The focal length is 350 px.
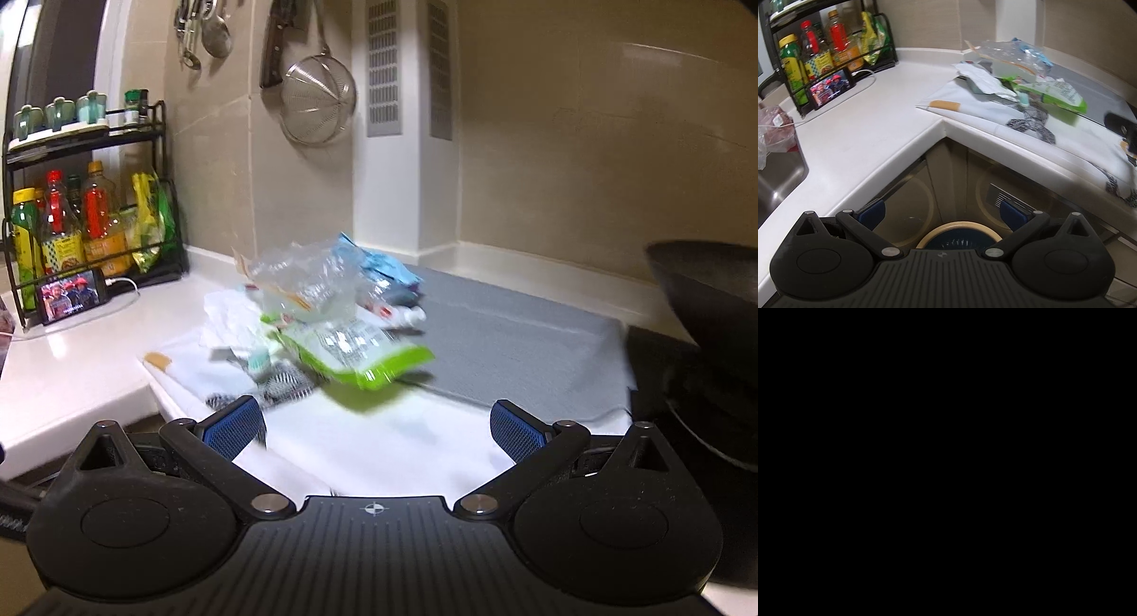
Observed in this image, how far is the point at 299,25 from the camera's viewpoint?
43.5cm

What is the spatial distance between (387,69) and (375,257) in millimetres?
363

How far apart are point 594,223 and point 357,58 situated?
536 millimetres

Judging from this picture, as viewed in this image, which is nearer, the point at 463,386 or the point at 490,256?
the point at 463,386

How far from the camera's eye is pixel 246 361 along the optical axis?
0.341 m

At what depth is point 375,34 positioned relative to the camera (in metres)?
0.510

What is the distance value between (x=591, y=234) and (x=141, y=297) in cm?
86.5

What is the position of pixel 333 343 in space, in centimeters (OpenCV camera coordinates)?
(-3.7, 2.3, 30.5)

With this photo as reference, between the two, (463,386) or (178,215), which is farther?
(178,215)

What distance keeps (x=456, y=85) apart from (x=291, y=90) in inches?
12.86

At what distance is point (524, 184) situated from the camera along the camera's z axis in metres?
0.588

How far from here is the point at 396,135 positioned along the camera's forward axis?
1.861 feet

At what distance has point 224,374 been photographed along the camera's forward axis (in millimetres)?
321

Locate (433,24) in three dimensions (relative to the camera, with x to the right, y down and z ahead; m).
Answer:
(0.106, -0.544, 0.486)

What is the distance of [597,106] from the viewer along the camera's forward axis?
17.68 inches

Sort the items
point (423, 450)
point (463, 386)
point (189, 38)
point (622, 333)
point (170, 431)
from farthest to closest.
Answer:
point (189, 38) → point (622, 333) → point (463, 386) → point (423, 450) → point (170, 431)

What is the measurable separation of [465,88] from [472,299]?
0.429 metres

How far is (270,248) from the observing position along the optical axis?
0.558 m

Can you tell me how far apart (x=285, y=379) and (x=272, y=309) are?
7.8 cm

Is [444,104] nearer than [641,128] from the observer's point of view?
No

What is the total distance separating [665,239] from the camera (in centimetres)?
45.2

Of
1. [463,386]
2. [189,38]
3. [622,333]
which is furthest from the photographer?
[189,38]

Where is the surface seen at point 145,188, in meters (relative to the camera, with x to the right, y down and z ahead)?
(-0.501, -0.278, 0.618)
